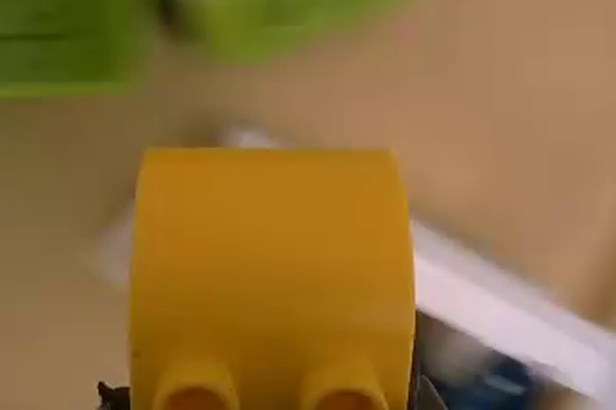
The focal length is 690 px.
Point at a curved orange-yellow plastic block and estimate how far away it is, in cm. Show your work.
Pixel: (271, 301)
Edges: (131, 366), (409, 370)
Size in pixels = sqrt((409 - 131)^2 + (370 - 366)^2) = 278 px
Real size: about 2.9 cm
Distance from the camera = focal length * real size / size in pixels = 690 * 2.9 / 278 = 7.2 cm
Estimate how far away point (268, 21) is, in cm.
14.1
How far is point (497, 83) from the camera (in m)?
0.17
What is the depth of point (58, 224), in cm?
16.8
